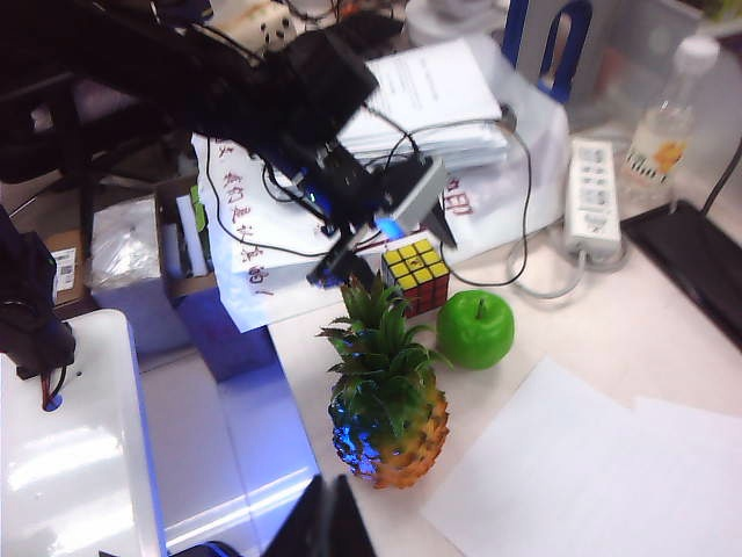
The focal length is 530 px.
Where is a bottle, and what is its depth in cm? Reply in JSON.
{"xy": [663, 130], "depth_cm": 61.9}
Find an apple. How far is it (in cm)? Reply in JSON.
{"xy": [475, 319], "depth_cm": 52.1}
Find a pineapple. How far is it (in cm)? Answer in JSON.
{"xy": [387, 406], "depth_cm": 36.6}
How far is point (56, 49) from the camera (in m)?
0.36
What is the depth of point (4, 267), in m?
0.47
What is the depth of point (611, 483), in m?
0.48
